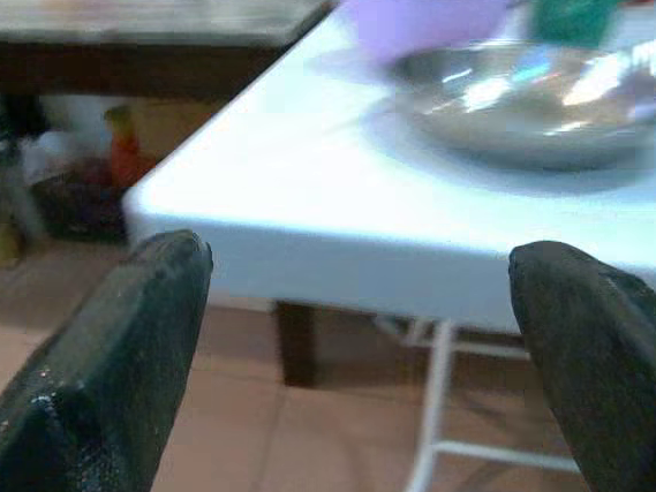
closest to cam between pixel [444, 249] and pixel [470, 205]?
Pixel [444, 249] is the nearer one.
closest to cam between pixel [51, 407] and pixel [497, 235]?
Pixel [51, 407] is the nearer one.
closest to cam between pixel [500, 445] and pixel [264, 105]?
Pixel [264, 105] is the nearer one.
In this photo, does pixel [608, 225] lie less than 10 cm from the point the shot was taken from?
no
